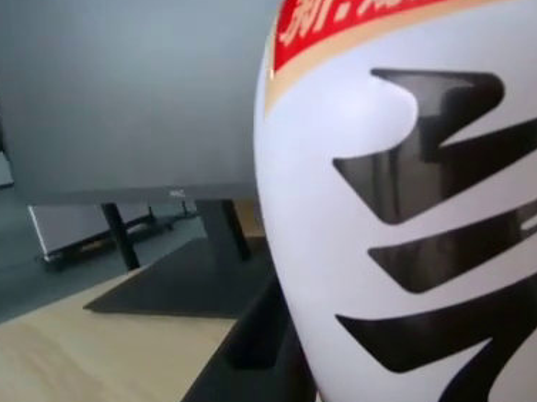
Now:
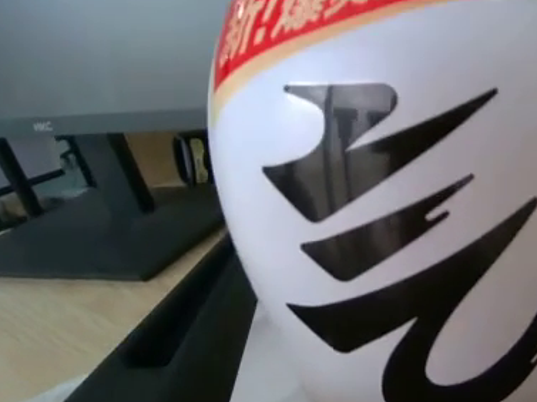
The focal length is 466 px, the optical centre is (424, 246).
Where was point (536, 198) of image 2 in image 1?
moved
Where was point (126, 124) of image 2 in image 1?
[241, 191]
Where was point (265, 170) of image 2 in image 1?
moved
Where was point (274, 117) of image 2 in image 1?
moved
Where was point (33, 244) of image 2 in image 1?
[156, 286]
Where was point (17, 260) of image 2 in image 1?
[148, 299]
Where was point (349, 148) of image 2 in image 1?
moved
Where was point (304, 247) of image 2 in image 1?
moved
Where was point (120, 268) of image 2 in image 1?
[235, 308]
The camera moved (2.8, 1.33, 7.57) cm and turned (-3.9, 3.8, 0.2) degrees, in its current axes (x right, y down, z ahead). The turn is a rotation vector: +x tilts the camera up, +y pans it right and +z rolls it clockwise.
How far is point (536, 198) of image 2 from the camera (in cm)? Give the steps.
Same point in image 1: it moved, so can't triangulate
Estimated depth ≈ 5.9 cm
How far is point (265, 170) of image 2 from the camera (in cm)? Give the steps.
Same point in image 1: it moved, so can't triangulate
Estimated depth ≈ 6.1 cm
